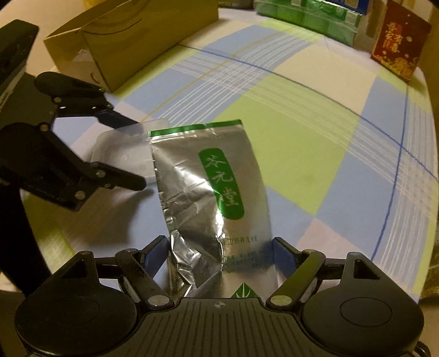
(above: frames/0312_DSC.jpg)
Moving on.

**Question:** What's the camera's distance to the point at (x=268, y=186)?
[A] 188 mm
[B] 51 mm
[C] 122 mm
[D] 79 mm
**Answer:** [A] 188 mm

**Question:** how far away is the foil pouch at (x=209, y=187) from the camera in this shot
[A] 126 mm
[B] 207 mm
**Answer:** [A] 126 mm

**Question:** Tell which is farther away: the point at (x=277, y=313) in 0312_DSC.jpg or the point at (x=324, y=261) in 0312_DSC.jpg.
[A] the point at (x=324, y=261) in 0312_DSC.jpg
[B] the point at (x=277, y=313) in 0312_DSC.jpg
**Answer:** [A] the point at (x=324, y=261) in 0312_DSC.jpg

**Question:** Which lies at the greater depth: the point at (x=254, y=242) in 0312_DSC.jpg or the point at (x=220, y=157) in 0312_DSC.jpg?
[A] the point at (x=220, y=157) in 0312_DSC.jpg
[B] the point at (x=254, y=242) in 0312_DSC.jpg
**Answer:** [A] the point at (x=220, y=157) in 0312_DSC.jpg

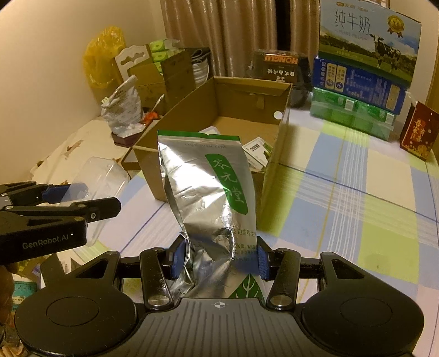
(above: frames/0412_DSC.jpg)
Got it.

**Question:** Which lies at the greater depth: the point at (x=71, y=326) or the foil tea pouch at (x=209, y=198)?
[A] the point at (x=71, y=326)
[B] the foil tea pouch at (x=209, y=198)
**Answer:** [B] the foil tea pouch at (x=209, y=198)

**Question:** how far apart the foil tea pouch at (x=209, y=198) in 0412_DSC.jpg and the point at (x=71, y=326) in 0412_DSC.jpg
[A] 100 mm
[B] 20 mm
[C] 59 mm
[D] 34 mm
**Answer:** [A] 100 mm

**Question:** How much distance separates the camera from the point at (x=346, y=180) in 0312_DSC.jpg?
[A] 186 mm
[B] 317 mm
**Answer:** [A] 186 mm

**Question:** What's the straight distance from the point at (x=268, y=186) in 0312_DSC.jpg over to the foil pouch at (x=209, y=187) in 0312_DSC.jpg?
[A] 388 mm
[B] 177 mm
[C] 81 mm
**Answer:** [C] 81 mm

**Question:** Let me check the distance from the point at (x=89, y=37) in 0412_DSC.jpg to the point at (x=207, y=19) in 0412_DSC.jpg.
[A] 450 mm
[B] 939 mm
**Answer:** [B] 939 mm

